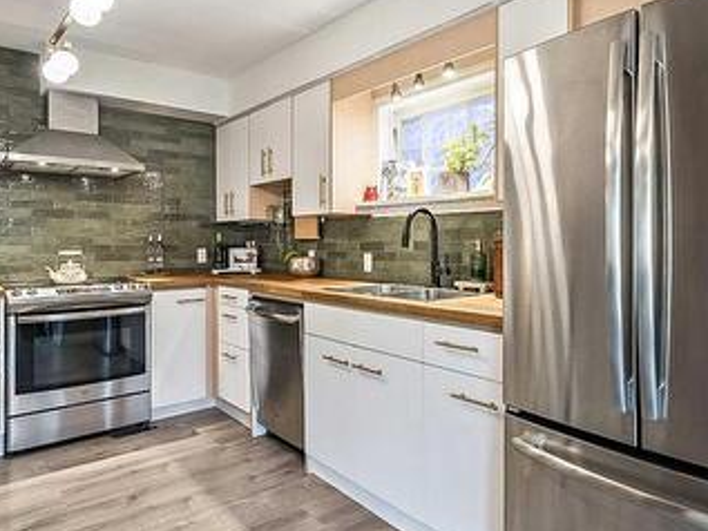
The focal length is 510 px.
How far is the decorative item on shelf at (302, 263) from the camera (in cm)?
352.3
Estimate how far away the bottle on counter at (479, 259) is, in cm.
250.9
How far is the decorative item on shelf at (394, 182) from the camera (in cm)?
298.8
